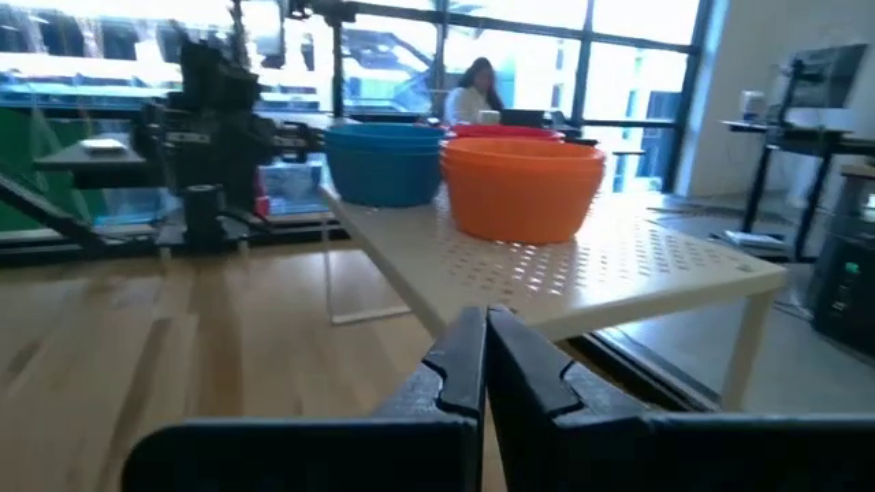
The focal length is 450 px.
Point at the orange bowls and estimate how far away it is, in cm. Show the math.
Position in the image: (521, 187)
Endpoints: (449, 187), (594, 195)
Size in the image = √((594 − 449)² + (195 − 187)²) = 145 px
Physical size ≈ 9.3 cm
Depth = focal length × physical size / size in the image = 450 × 9.3 / 145 = 28.9 cm
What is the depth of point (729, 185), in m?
4.42
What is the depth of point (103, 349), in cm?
42.4
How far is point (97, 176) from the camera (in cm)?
100.7
